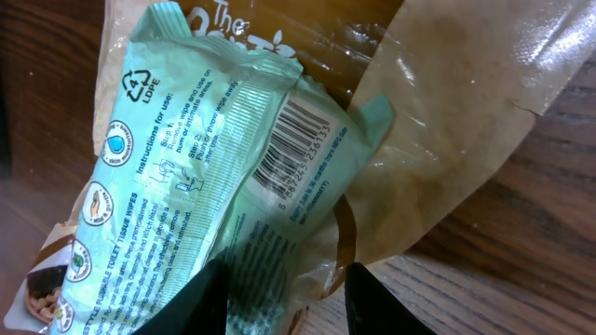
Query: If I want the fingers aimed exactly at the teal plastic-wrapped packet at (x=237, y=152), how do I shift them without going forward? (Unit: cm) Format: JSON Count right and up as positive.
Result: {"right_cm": -1.4, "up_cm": 4.3}
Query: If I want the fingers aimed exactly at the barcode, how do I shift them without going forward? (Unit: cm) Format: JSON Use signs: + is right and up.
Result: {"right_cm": 0.2, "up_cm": 4.7}
